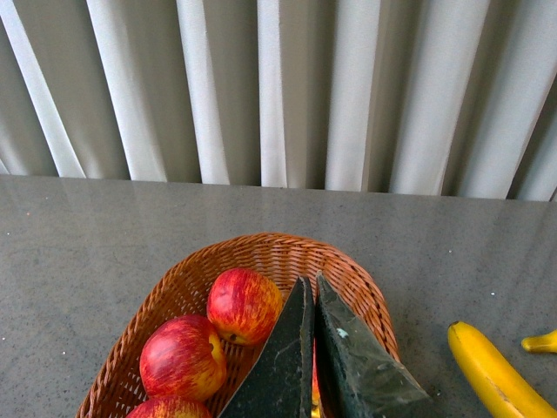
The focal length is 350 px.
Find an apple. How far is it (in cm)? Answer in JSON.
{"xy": [183, 360], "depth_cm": 26.3}
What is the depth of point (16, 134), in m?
0.699
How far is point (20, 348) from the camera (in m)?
0.376
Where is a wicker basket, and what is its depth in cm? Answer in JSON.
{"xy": [283, 257], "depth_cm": 42.7}
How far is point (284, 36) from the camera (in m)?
0.519
